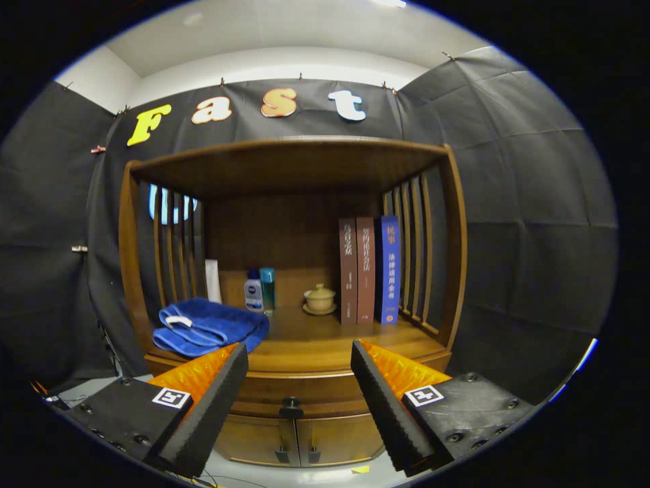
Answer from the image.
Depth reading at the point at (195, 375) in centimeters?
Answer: 7.9cm
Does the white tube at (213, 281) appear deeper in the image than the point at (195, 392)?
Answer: yes
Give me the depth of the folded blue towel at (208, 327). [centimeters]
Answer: 31.0cm
